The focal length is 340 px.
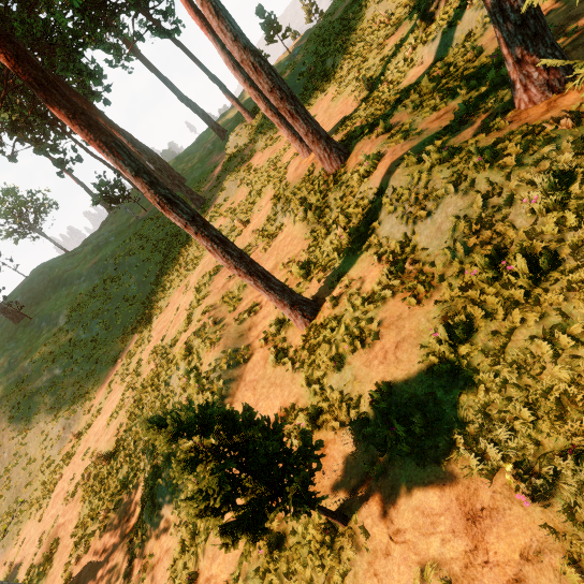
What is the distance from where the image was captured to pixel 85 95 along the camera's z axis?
3107 centimetres

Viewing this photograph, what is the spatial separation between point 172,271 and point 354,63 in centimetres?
1807

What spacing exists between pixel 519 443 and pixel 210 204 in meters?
25.7

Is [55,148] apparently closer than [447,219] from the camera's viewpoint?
No

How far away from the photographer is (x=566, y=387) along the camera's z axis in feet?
14.1

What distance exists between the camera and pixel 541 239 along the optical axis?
16.9 ft

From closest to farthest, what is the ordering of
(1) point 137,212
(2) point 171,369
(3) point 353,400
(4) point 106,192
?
(3) point 353,400, (2) point 171,369, (4) point 106,192, (1) point 137,212

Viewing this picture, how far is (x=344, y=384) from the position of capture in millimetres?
7089

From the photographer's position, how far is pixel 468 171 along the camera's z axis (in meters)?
6.53

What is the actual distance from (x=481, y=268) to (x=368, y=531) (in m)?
4.54

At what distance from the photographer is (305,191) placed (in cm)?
1467

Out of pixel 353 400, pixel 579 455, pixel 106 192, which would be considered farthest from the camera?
pixel 106 192

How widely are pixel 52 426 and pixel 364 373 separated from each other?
2855 centimetres

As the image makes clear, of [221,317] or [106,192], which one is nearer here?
[221,317]

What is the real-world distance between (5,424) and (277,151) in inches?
1192

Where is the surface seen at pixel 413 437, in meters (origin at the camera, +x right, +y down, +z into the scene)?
(1.92, 2.28, 5.37)

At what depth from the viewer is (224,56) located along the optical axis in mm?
14213

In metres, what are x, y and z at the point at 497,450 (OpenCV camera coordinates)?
(2.71, 2.08, 4.44)

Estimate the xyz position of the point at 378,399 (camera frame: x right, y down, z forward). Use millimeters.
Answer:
(1555, 1917, 6106)

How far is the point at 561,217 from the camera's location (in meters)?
5.00

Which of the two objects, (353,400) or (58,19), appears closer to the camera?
(353,400)

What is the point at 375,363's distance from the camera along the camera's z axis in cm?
665

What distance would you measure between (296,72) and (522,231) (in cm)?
2798
